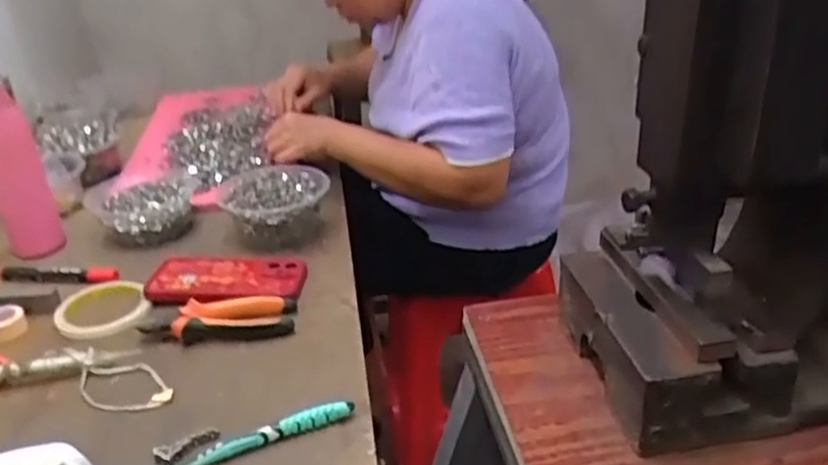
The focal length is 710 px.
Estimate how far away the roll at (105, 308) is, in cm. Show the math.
Edges: (56, 329), (144, 293)
True size across the line of sight ≈ 10.3 cm
Size in pixels = √((144 - 56)² + (329 - 293)²) = 95 px
Distance from the camera = focal length × true size / size in pixels = 710 × 10.3 / 95 = 77.0 cm
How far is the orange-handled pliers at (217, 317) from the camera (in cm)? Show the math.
Edges: (136, 326), (294, 321)
True size across the line of sight ≈ 15.9 cm
Size in pixels = √((294 - 136)² + (326 - 321)²) = 158 px
Distance from the camera = focal length × true size / size in pixels = 710 × 15.9 / 158 = 71.4 cm
